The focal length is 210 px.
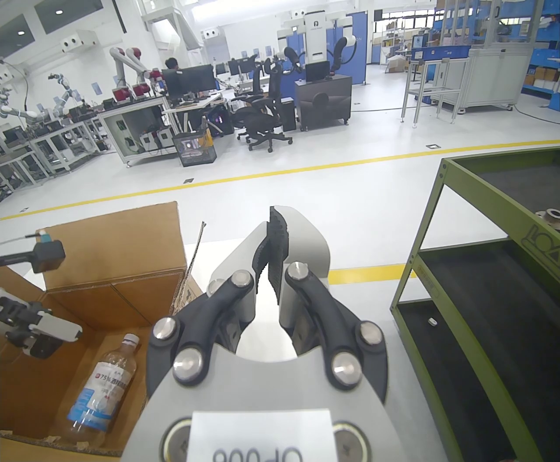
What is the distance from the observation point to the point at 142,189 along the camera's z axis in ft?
8.68

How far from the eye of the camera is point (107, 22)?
13.672 ft

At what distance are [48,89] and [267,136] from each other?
5.58 metres

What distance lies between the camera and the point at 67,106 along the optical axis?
435.7 centimetres

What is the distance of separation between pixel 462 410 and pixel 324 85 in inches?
131.87

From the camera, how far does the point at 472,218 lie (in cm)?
130.9

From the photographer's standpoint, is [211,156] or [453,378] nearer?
[453,378]

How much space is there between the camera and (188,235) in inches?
68.70

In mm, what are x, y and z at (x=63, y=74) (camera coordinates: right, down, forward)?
(-4917, -3541, 4549)

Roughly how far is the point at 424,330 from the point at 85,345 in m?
1.08

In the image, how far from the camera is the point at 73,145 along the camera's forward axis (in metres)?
4.02

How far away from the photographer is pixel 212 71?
9.750 ft

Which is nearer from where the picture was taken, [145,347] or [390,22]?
[145,347]

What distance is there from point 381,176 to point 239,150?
79.05 inches

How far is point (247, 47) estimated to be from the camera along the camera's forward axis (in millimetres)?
4748

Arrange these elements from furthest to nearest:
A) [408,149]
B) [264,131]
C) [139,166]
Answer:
[139,166]
[264,131]
[408,149]

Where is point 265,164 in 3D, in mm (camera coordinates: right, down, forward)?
(-68, -708, 2546)
